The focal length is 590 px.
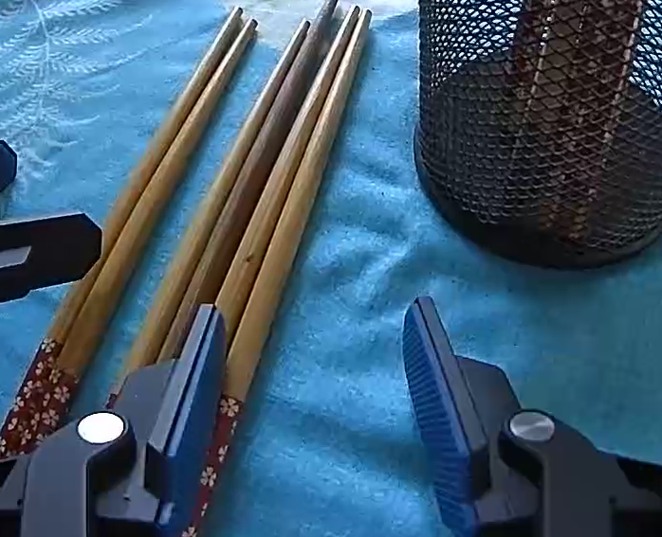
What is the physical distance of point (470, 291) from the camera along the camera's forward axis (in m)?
0.139

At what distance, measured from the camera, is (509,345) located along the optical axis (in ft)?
0.428

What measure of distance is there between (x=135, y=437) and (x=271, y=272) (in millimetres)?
66

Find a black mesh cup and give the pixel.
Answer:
[591,53]

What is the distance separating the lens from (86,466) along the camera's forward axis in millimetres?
73

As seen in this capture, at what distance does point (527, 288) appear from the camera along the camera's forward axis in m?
0.138

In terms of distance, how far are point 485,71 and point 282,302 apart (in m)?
0.073

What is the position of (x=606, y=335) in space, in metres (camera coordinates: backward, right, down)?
(-0.128, 0.065, 0.018)

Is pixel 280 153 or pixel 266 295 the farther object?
pixel 280 153

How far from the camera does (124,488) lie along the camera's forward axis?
0.248 feet

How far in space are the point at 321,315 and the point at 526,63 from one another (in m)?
0.075

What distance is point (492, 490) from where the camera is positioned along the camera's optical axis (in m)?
0.077

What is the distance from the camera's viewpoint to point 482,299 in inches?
5.42

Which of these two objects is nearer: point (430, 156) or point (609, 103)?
point (609, 103)

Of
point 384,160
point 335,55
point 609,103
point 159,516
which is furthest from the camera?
point 335,55

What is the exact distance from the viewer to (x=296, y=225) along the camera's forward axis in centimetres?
15.1

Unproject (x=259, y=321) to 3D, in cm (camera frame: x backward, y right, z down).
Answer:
(-13.7, -1.7, 1.3)

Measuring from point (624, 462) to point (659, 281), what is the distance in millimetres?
70
